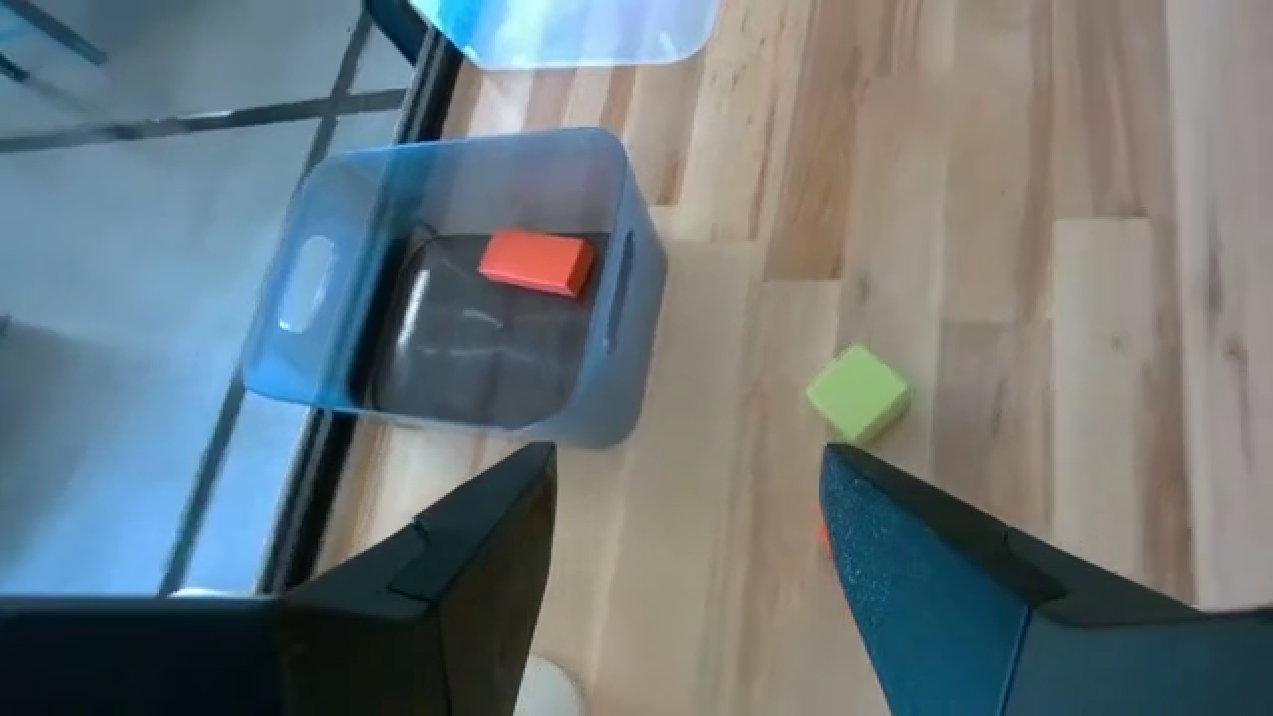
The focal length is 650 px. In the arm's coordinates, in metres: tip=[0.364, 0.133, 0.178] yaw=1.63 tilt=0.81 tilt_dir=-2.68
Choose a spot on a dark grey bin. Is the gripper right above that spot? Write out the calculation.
Dark grey bin: at (446, 299)
Spot straight below the gripper: (838, 560)
Error right in the picture ≈ -0.214 m
Error up in the picture ≈ 0.160 m
Picture right, in the arm's axes = (cos(yaw), sin(yaw)) = (cos(1.63), sin(1.63)) = (-0.059, 0.998)
Picture up, in the arm's axes = (-sin(yaw), cos(yaw)) = (-0.998, -0.059)
Move = error right * picture right + error up * picture up = -0.214 * (-0.059, 0.998) + 0.160 * (-0.998, -0.059) = (-0.147, -0.223) m
Target = tip + move = (0.364, 0.133) + (-0.147, -0.223) = (0.217, -0.090) m
Length of the move = sqrt((-0.147)^2 + (-0.223)^2) = 0.267 m
Lined up (within 0.02 m)? 0.267 >= 0.02, so no
